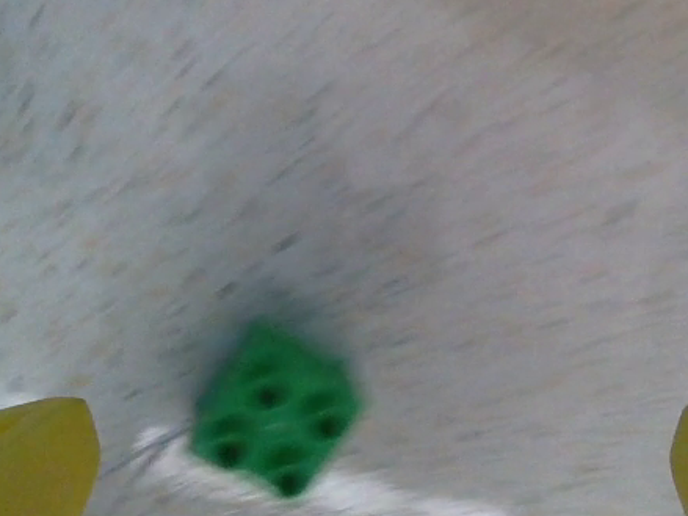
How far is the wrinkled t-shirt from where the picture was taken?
This photo doesn't show any wrinkled t-shirt.
Compute the depth of the spot at x=43, y=267 in camera coordinates.
5.9 in.
What's the z-distance of the lone green brick from the camera?
5.7 in.
